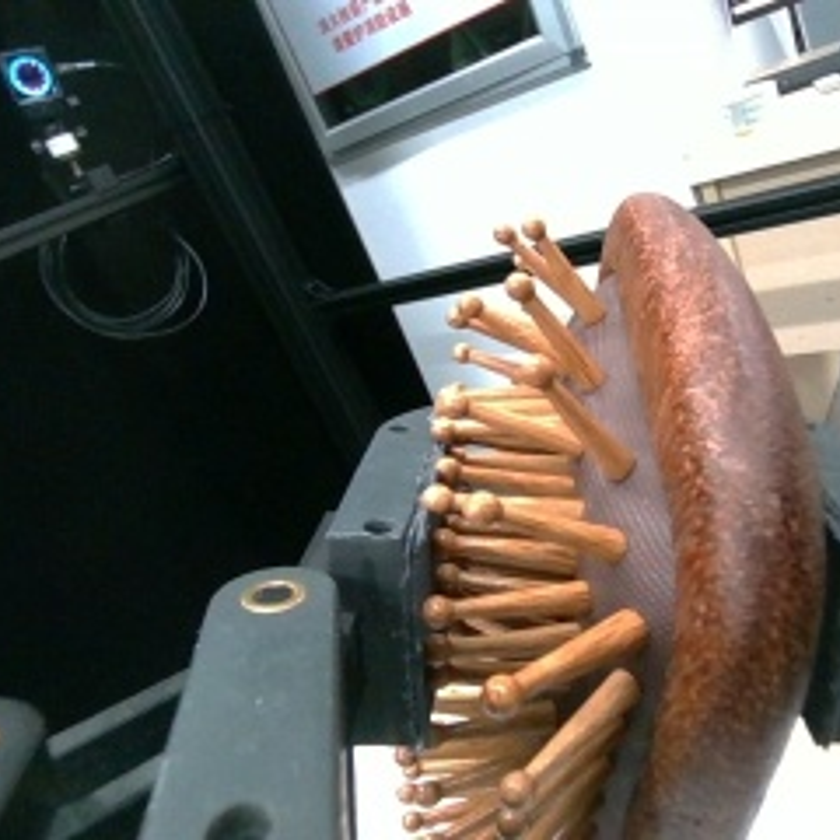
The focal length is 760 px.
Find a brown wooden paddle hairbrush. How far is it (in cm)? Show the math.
Position in the image: (624, 607)
Endpoints: (424, 506), (822, 538)
Span in pixels = √((822 − 424)² + (538 − 506)²) = 399 px
True span ≈ 4.2 cm
Distance = focal length × true span ÷ span in pixels = 760 × 4.2 ÷ 399 = 8.0 cm
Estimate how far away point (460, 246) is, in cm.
152.6
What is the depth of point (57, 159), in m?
1.214
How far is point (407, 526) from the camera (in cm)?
7.9
